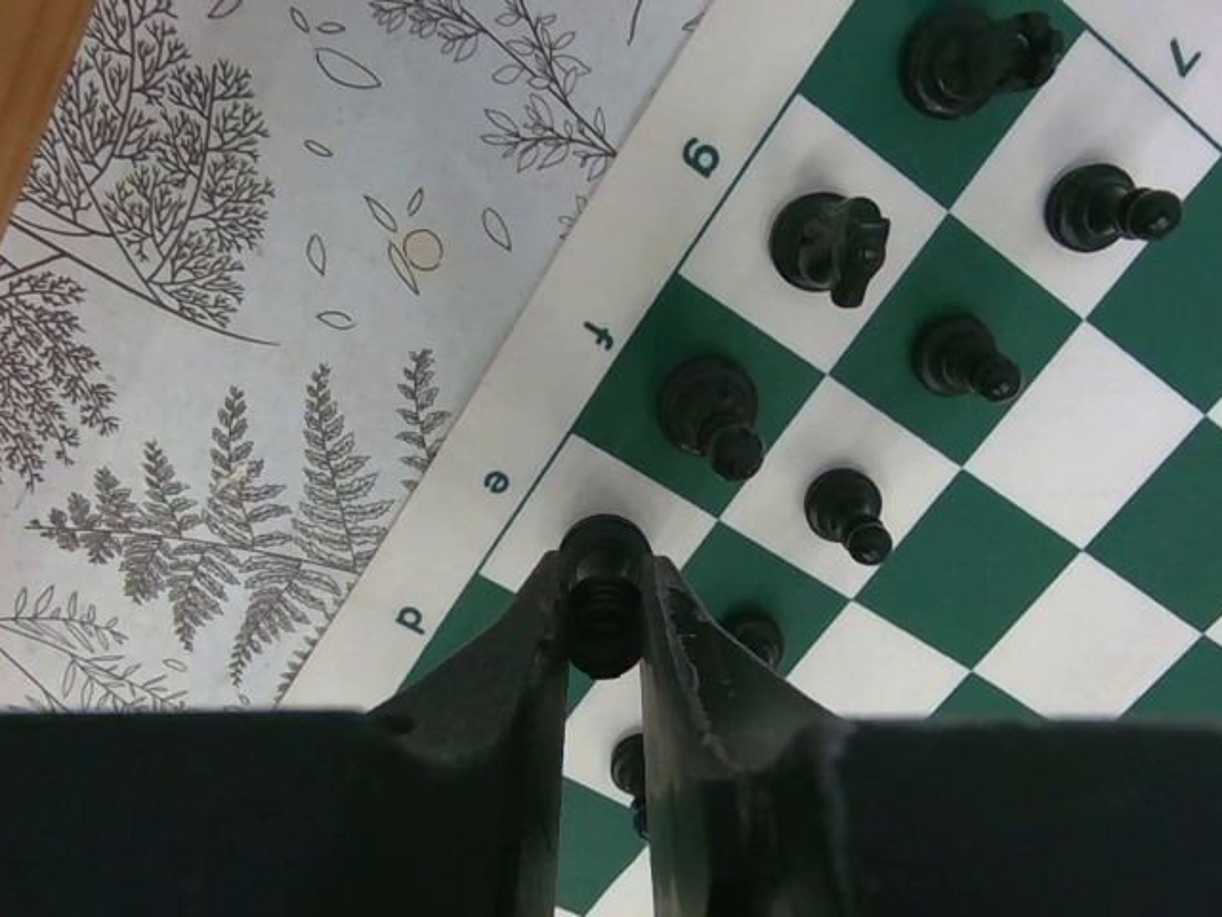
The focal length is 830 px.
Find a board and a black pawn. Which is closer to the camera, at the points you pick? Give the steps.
Board: pixel (1148, 564), depth ≈ 18.4 cm
Black pawn: pixel (1102, 211), depth ≈ 14.7 cm
Depths: 14.7 < 18.4
Answer: black pawn
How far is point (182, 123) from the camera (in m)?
0.142
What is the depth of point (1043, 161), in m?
0.151
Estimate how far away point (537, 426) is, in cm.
16.4
